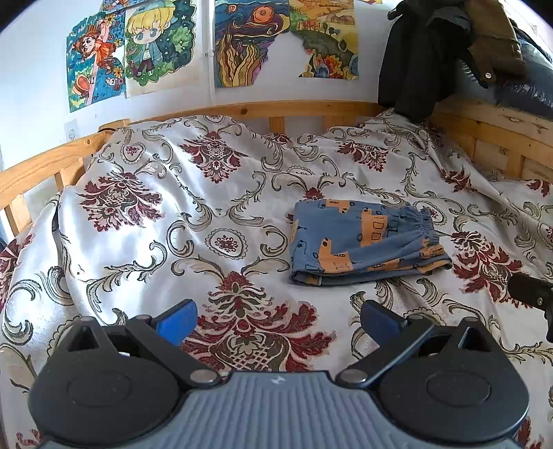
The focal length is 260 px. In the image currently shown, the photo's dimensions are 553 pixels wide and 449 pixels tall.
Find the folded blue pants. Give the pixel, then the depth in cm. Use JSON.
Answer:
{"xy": [366, 242], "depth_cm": 34.9}

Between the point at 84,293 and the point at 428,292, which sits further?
the point at 428,292

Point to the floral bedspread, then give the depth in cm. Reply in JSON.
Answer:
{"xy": [138, 214], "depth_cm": 35.3}

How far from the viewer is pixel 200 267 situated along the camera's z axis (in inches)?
13.30

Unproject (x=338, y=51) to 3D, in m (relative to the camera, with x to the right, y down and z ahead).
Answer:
(0.223, -0.702, 0.748)

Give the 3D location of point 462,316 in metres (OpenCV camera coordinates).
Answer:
(0.223, 0.093, 0.242)

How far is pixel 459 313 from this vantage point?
0.248 m

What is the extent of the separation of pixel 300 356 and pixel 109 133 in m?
0.812

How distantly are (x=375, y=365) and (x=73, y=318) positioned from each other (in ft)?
0.864

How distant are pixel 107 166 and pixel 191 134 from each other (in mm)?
244

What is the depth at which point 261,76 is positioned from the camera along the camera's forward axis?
0.756 metres

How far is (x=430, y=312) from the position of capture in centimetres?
25.8

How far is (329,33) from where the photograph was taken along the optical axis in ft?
2.310

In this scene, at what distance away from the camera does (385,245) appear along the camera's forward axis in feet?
1.066

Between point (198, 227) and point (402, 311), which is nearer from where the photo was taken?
point (402, 311)

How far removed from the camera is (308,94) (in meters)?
0.818

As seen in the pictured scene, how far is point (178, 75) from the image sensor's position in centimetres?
68.8

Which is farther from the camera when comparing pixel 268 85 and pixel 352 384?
pixel 268 85

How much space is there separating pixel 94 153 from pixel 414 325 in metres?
0.798
